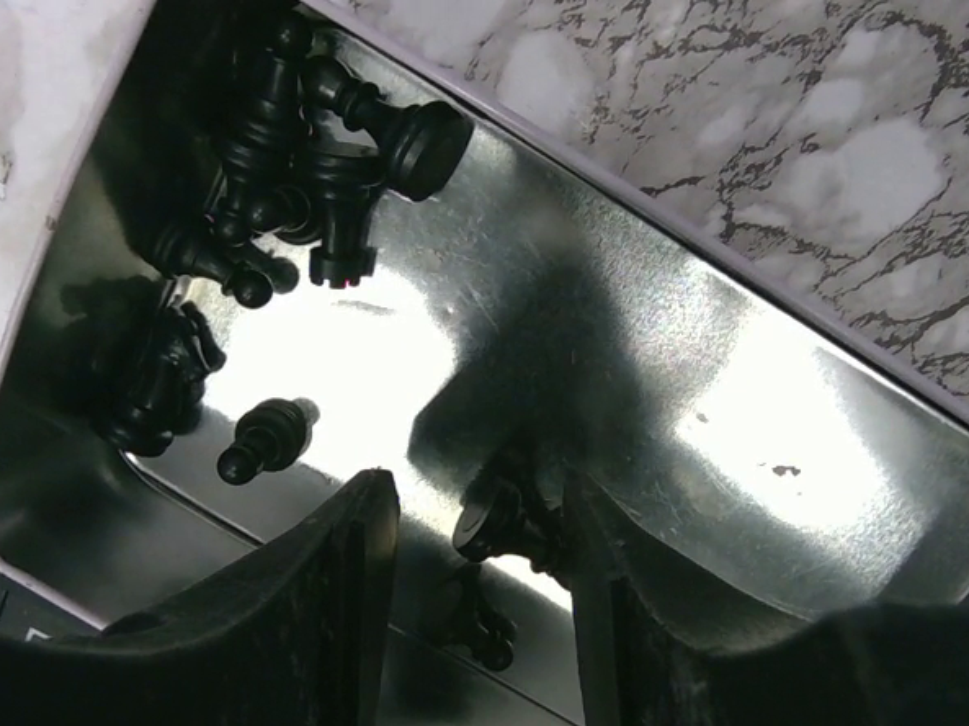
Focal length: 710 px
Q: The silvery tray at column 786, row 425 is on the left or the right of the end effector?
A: Right
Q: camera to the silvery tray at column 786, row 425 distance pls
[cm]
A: 15.5 cm
